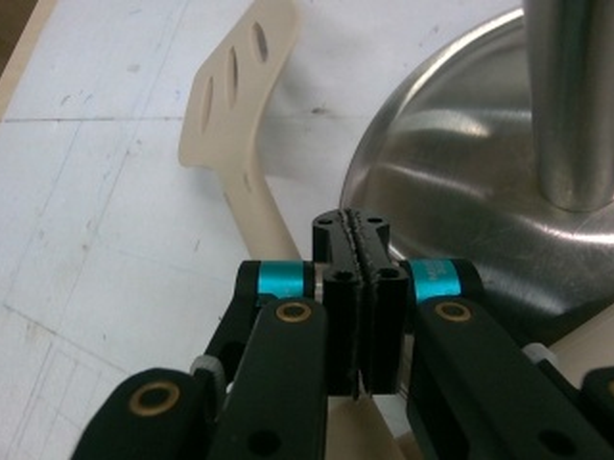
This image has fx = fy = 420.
Question: closer to camera: the spot at (98, 305) or the spot at (244, 94)? Answer in a sentence.
Answer: Weighing the spot at (98, 305) against the spot at (244, 94) for camera distance, the nearer is the spot at (244, 94).

Question: Next: the spot at (532, 64) or the spot at (116, 367), which is closer to the camera? Answer in a sentence.
Answer: Of the spot at (532, 64) and the spot at (116, 367), the shallower in depth is the spot at (532, 64).

Question: I'm wondering how far the spot at (367, 317) is from the spot at (532, 64). Answer in a sentence.
Answer: As the crow flies, the spot at (532, 64) to the spot at (367, 317) is 0.050 m.

Question: What is the depth value of the spot at (499, 142)? Answer in a sentence.
Answer: The camera sees the spot at (499, 142) at a depth of 0.123 m.

Question: Estimate depth: the spot at (367, 317). Answer in a sentence.
Answer: Relative to the camera, the spot at (367, 317) sits at a depth of 0.077 m.

